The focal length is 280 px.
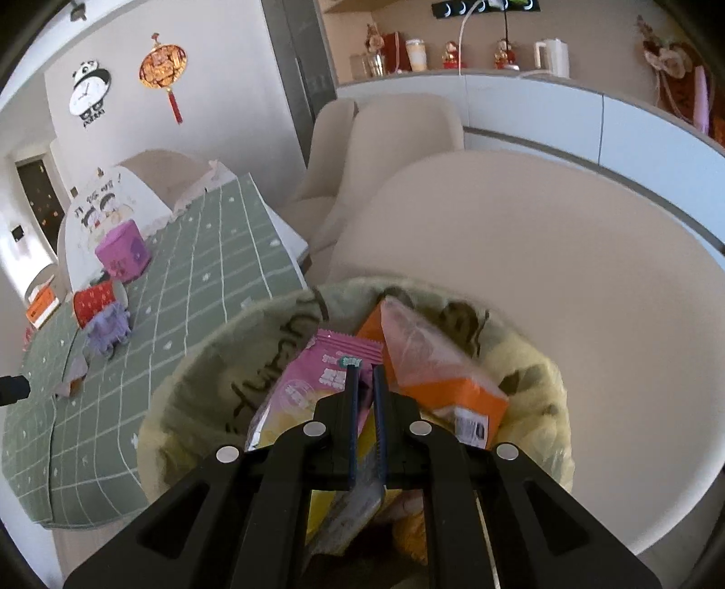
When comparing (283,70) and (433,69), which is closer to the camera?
(433,69)

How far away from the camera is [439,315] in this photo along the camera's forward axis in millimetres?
186

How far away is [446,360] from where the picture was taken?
0.447 feet

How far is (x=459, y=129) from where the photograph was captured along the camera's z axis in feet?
1.943

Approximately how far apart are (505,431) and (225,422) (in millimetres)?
165

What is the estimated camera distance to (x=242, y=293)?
0.268 meters

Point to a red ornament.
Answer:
(164, 68)

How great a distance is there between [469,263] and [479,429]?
0.336 feet

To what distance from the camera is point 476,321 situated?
6.75 inches

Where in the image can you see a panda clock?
(89, 93)

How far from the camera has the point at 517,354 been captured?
5.78 inches

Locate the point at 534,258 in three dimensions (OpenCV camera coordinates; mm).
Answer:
(100, -27, 141)

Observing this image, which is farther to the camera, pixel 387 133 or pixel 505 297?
pixel 387 133

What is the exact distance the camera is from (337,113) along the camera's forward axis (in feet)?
3.059

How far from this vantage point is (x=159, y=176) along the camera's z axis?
0.613 m

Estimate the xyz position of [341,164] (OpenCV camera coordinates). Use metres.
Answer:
(-0.083, -0.552, 1.005)

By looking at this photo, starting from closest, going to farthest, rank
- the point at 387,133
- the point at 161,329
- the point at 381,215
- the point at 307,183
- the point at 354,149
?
1. the point at 381,215
2. the point at 161,329
3. the point at 387,133
4. the point at 354,149
5. the point at 307,183

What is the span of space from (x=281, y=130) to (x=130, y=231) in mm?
1964

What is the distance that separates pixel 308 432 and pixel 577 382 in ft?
0.496
